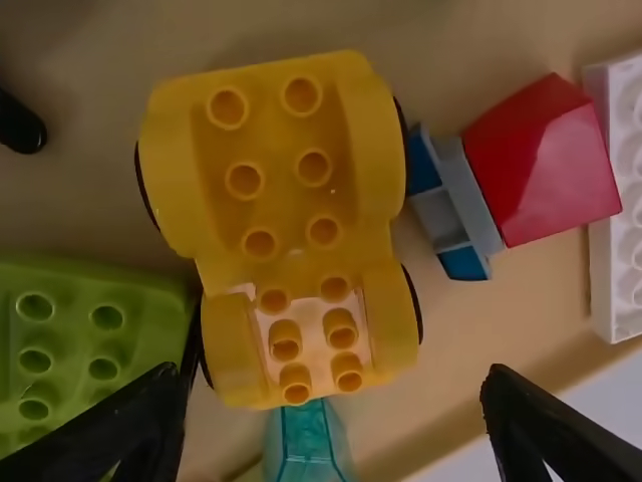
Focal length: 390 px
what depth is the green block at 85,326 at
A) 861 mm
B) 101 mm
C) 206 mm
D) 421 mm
B
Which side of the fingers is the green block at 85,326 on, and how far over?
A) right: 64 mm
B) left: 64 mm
B
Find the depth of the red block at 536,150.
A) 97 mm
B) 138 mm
A
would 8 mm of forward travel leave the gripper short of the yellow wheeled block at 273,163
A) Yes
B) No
A
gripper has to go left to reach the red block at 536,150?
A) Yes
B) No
B
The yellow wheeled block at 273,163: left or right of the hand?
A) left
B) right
A
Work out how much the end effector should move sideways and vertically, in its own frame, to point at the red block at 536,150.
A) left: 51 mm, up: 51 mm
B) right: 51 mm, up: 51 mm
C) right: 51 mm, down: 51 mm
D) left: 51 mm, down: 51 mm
B
